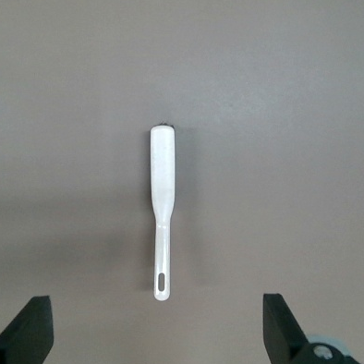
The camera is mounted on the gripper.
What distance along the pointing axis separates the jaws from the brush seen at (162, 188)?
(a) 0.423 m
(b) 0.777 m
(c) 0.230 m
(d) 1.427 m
a
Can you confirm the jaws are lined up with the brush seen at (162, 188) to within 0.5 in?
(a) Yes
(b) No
b
